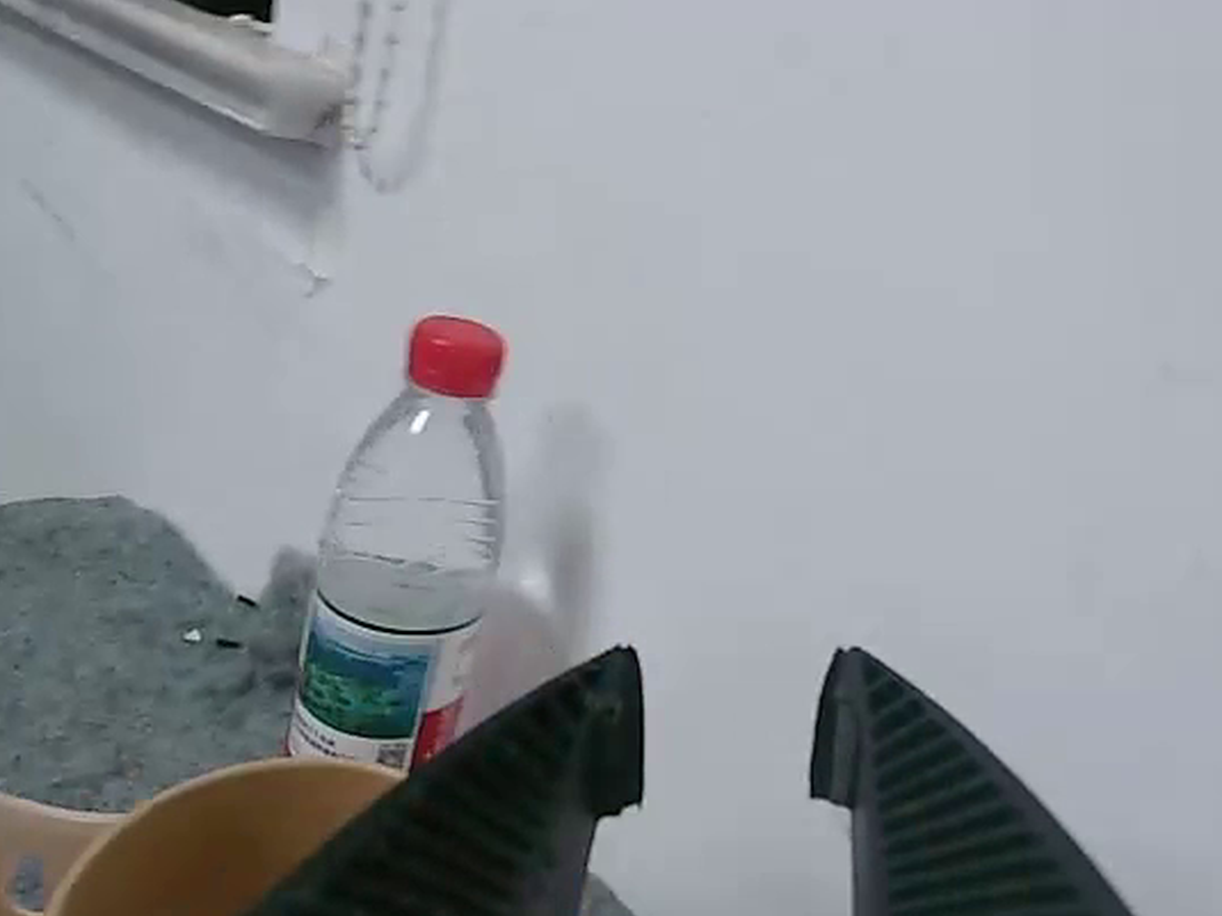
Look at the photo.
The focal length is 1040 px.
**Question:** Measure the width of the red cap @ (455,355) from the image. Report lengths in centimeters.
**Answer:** 2.9 centimeters wide.

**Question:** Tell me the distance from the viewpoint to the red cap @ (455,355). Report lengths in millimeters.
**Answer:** It's about 321 millimeters away.

